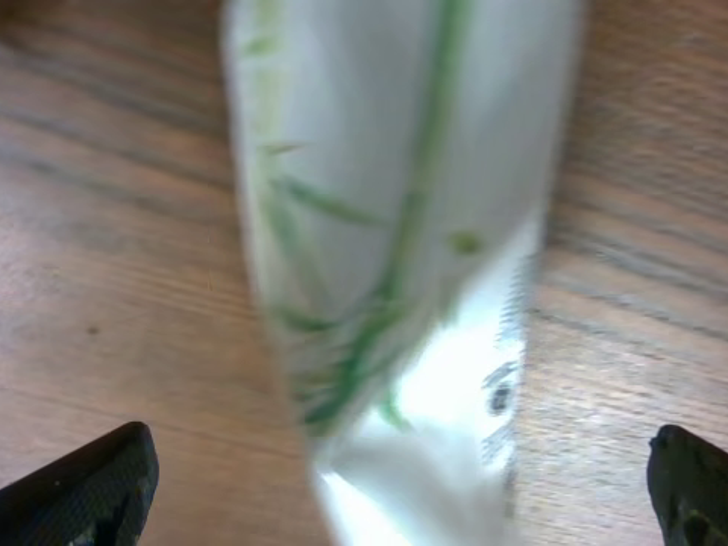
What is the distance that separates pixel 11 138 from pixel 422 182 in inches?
3.62

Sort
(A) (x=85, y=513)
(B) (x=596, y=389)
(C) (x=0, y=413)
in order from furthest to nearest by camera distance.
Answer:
(C) (x=0, y=413) > (B) (x=596, y=389) > (A) (x=85, y=513)

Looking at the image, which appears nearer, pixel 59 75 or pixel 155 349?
pixel 59 75

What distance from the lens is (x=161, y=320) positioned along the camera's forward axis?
0.133 meters

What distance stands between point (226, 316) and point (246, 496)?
0.068 meters

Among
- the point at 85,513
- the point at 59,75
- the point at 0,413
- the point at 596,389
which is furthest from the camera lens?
the point at 0,413

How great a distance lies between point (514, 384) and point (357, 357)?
44 mm

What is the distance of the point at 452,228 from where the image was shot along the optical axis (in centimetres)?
10.6

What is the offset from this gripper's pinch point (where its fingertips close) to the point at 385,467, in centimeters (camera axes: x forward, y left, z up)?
(4.4, 0.0, -2.0)

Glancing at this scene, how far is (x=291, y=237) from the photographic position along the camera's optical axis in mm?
111

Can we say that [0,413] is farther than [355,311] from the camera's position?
Yes

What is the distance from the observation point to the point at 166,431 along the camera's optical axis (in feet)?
0.496

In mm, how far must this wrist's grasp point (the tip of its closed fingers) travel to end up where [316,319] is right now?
39

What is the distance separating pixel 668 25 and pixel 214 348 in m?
0.128

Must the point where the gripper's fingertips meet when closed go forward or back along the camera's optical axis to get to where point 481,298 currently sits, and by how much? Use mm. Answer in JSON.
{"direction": "forward", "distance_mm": 18}

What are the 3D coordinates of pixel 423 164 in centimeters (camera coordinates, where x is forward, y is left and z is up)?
(10.1, -1.2, 2.2)

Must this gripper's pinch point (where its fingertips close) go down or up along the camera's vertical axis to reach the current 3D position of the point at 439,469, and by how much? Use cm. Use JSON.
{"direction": "down", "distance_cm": 2.1}

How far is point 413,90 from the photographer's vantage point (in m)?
0.095

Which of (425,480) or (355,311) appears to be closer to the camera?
(355,311)

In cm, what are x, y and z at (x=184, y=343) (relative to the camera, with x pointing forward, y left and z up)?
(13.6, 4.8, -1.9)

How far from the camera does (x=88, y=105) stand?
4.28 inches

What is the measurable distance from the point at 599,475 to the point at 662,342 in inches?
1.95

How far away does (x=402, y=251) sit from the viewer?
4.27 inches

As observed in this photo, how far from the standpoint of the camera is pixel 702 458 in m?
0.075

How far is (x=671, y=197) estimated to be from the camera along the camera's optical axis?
0.104 m

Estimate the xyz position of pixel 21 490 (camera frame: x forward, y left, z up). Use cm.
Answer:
(7.1, 4.7, -3.0)

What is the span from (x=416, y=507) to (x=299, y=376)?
5.3cm
